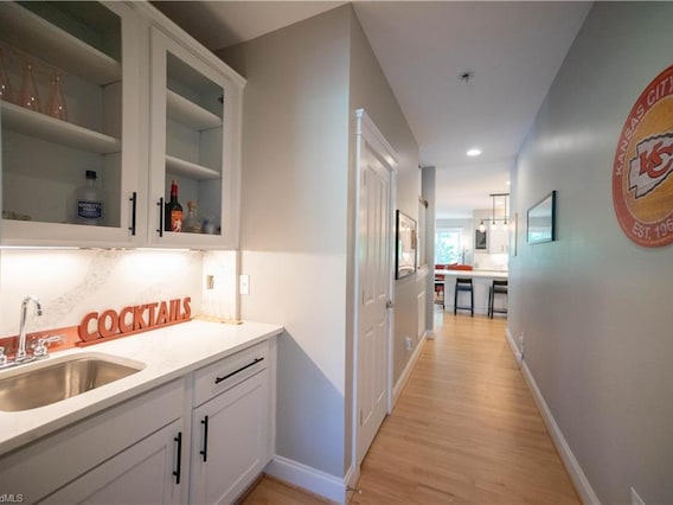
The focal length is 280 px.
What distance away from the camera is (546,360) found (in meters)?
2.18

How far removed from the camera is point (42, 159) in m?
1.18

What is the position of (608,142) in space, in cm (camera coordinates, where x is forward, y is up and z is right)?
(126, 53, 132)

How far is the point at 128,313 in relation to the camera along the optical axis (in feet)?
5.12

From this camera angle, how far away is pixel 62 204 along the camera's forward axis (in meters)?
1.19

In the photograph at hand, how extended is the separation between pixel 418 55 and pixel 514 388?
3155 mm

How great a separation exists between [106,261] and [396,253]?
6.39 feet

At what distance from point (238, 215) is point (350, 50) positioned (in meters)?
1.15

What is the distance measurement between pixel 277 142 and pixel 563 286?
6.95 feet

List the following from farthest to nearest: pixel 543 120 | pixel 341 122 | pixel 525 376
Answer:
pixel 525 376
pixel 543 120
pixel 341 122

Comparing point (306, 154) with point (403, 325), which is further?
point (403, 325)

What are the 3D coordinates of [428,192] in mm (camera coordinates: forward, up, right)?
(4561, 1009, 1567)

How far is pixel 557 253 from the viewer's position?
6.36 feet

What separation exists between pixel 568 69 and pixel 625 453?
7.42 feet

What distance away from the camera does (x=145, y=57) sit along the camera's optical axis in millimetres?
1301

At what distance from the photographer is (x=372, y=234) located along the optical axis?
192 centimetres

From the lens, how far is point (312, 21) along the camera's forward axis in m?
1.59

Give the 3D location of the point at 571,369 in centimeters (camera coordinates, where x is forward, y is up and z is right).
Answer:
(168, -74, 151)

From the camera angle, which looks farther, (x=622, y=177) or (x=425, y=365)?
(x=425, y=365)

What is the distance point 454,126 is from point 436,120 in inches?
11.3

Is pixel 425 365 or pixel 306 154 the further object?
pixel 425 365

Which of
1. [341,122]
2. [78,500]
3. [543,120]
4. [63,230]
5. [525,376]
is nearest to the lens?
[78,500]

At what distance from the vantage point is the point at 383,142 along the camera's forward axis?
198 centimetres
